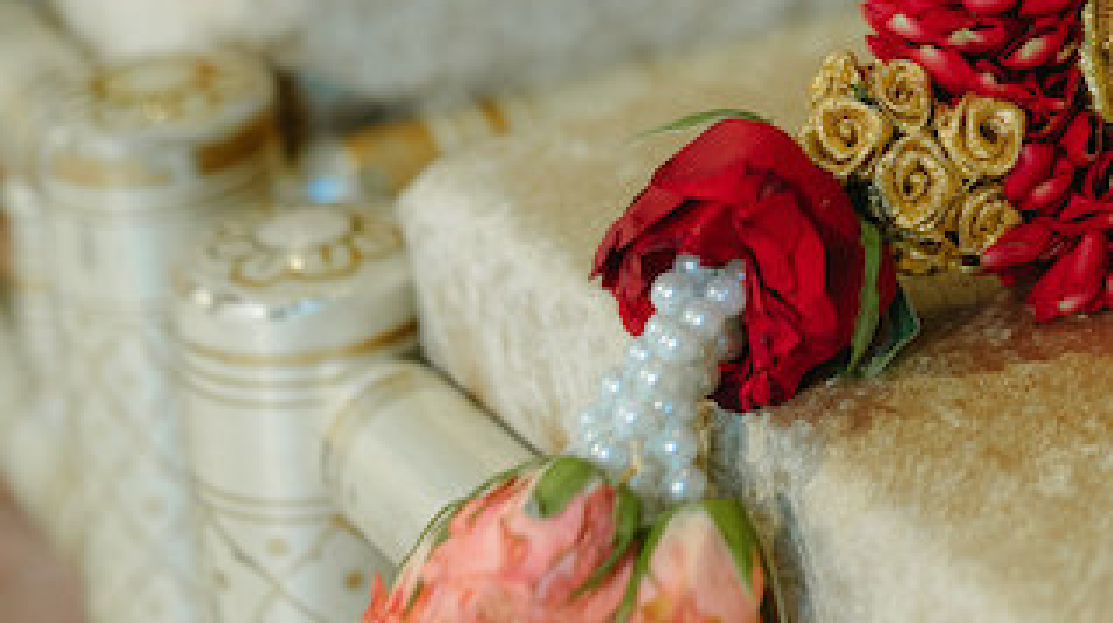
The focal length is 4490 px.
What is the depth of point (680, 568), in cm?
116.2
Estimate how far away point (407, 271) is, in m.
1.37
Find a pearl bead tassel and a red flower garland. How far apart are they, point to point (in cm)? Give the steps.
Pearl bead tassel: at (666, 386), depth ≈ 119.2 cm
Red flower garland: at (1030, 22), depth ≈ 122.6 cm
Offset in the image plane ≈ 13.5 cm
Depth offset = 122.6 - 119.2 = 3.4 cm
Distance = √(offset in the image plane² + depth offset²) = √(13.5² + 3.4²) = 13.9 cm
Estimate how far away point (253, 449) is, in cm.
135.3
